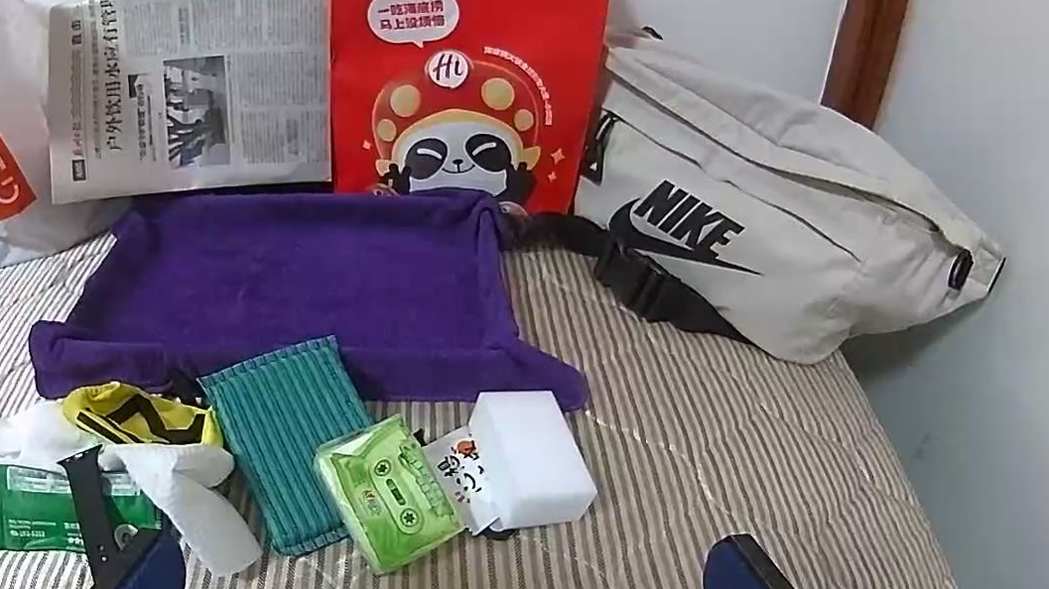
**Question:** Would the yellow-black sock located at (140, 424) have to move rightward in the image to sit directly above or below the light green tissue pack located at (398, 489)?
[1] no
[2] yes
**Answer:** 2

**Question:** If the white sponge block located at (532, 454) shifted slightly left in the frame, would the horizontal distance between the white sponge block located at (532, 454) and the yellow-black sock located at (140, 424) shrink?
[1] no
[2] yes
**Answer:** 2

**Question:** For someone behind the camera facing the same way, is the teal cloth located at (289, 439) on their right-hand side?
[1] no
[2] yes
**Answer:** 1

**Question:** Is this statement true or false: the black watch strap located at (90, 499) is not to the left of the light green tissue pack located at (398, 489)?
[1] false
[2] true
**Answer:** 1

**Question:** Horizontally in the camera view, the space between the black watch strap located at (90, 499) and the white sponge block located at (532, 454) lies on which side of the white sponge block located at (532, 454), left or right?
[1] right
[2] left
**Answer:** 2

